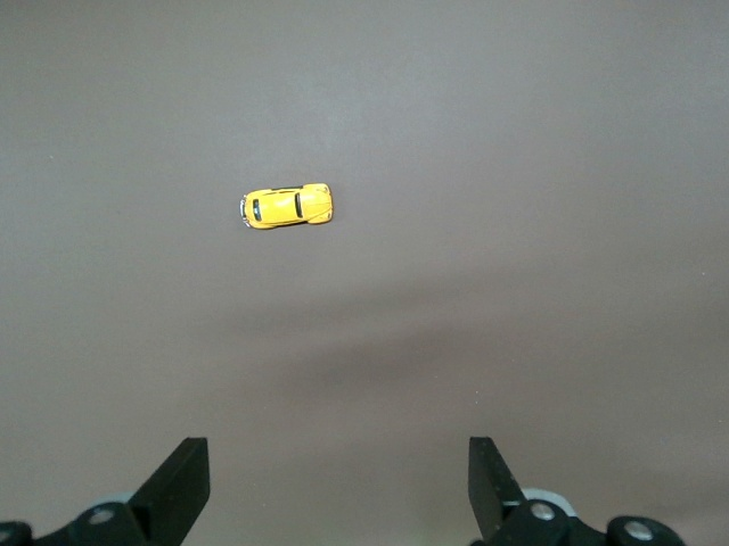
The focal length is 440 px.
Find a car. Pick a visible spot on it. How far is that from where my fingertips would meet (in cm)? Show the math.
Where the fingertips would meet: at (340, 444), depth ~ 16.4 cm
Car: at (267, 209), depth ~ 52.6 cm
Forward = object depth - fingertip depth = 52.6 - 16.4 = 36.2 cm
Right of the fingertips ~ -11.0 cm
Down from the fingertips ~ -14.3 cm
Straight-line distance = sqrt(forward**2 + right**2 + down**2) = sqrt(36.2**2 + (-11.0)**2 + (-14.3)**2) = 40.4 cm
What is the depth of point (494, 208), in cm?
56.0
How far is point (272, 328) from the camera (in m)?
0.581
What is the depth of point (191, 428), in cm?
60.4
